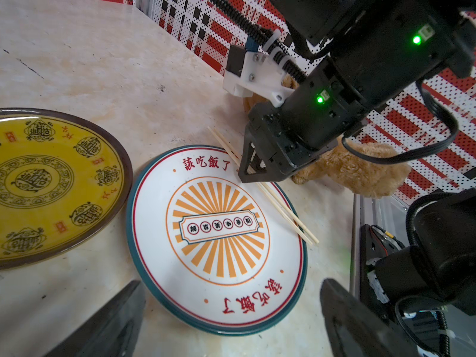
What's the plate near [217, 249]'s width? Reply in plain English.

It's about 18.0 cm across.

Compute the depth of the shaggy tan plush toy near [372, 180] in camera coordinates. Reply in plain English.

Looks like 26.0 cm.

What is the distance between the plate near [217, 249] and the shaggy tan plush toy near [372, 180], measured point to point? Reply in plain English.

It's about 21.4 cm.

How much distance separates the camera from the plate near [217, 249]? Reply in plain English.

20.6 cm from the camera.

